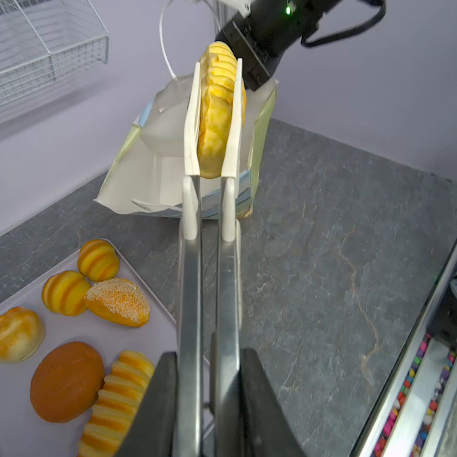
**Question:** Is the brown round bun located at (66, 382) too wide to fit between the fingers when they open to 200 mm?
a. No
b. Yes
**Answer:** a

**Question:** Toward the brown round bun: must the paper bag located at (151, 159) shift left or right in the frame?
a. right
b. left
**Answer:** b

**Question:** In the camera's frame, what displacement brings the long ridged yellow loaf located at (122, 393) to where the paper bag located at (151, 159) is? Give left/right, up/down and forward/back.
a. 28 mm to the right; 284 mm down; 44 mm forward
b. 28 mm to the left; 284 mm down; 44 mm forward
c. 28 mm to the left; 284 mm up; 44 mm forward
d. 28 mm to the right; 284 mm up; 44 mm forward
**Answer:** d

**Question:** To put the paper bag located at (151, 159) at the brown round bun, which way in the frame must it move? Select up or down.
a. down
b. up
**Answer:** a

